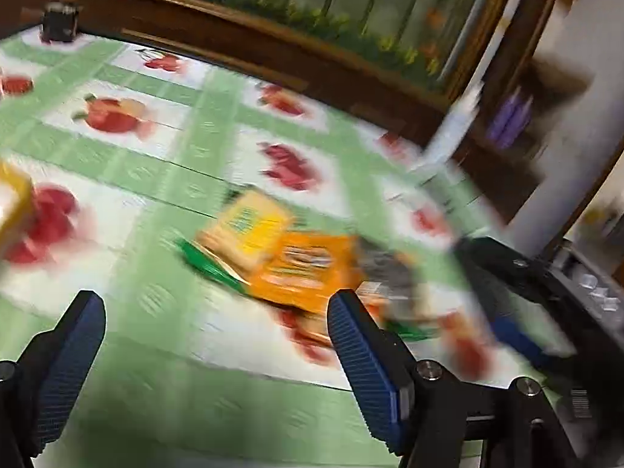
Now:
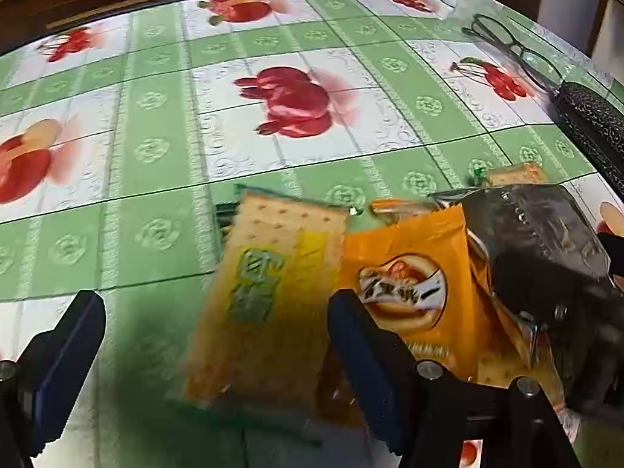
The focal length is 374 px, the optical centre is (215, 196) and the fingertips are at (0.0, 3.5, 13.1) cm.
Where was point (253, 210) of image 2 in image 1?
[252, 195]
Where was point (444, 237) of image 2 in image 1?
[341, 244]
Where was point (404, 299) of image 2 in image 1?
[308, 259]
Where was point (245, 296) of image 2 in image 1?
[237, 220]
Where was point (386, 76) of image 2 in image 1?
[347, 182]
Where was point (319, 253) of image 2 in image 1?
[276, 223]
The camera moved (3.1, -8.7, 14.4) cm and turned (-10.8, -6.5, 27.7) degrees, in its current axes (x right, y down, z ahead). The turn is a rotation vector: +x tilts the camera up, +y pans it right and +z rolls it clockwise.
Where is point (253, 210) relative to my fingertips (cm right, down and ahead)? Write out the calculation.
Match in image 1: (252, 195)
Lens distortion: small
Corrected for the turn = (252, 195) rotated by (10.8, 6.5, -27.7) degrees = (273, 97)
Disparity in y = 97 - 210 = -113 px
Pixels from centre = 97 - 196 = -99 px
Depth = (focal length * move down - pixels from centre * move ahead) / disparity = (374 * (-8.7) - (-99) * 14.4) / (-113) = (-3253.8 - (-1425.6)) / (-113) = -1828.2 / (-113) = 16.2 cm
Right of the camera = (x - centre x) * depth / focal length = (253 - 215) * 16.2 / 374 = 1.6 cm
Down from the camera = (y - centre y) * depth / focal length = (210 - 196) * 16.2 / 374 = 0.6 cm
From the fingertips = (right, down, depth) - fingertips = (1.6, 0.6, 16.2) - (0.0, 3.5, 13.1) = (1.6, -2.9, 3.1) cm
Would the fingertips close on that exact spot? no
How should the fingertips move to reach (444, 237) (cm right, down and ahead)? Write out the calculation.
Match in image 1: (341, 244)
Lens distortion: large, but it mostly cancels out here
Corrected for the turn = (341, 244) rotated by (10.8, 6.5, -27.7) degrees = (382, 98)
Disparity in y = 98 - 237 = -139 px
Pixels from centre = 98 - 196 = -98 px
Depth = (focal length * move down - pixels from centre * move ahead) / disparity = (374 * (-8.7) - (-98) * 14.4) / (-139) = (-3253.8 - (-1411.2)) / (-139) = -1842.6 / (-139) = 13.3 cm
Right of the camera ~ 9.5 cm
Down from the camera ~ 1.7 cm
From the fingertips = (right, down, depth) - fingertips = (9.5, 1.7, 13.3) - (0.0, 3.5, 13.1) = (9.5, -1.8, 0.2) cm
Would the fingertips close on that exact spot? no
